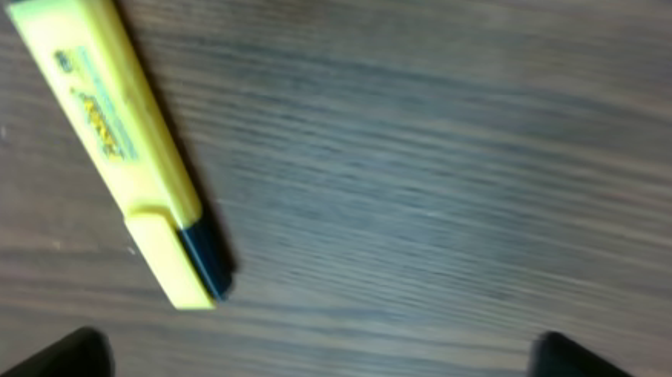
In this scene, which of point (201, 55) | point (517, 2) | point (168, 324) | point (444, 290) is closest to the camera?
point (517, 2)

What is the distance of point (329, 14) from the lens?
0.404ft

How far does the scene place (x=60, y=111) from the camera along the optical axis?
0.155 metres

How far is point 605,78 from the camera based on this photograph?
121mm

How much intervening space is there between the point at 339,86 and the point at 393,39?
19 millimetres

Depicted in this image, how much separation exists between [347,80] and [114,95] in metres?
0.063

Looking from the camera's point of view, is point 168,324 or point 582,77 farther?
point 168,324

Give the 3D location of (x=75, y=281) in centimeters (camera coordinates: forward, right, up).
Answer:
(20.3, -10.7, -3.8)

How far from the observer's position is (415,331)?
0.183m

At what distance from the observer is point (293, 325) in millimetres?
194

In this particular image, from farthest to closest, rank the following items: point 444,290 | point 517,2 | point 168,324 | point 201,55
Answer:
point 168,324 → point 444,290 → point 201,55 → point 517,2

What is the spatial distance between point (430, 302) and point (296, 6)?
0.353 ft

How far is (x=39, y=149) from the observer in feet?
0.543

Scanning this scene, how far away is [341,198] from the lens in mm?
155

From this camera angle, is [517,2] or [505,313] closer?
[517,2]

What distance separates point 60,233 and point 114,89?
8.5cm

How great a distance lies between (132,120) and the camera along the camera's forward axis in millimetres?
136

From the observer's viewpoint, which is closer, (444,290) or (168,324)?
(444,290)

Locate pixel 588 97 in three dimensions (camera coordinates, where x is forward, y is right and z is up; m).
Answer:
(0.124, 0.063, 0.023)

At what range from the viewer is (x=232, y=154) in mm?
153

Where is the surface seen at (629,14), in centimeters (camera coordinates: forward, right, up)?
(11.2, 6.6, 3.9)

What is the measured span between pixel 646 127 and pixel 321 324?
0.411ft

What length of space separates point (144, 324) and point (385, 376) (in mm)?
103
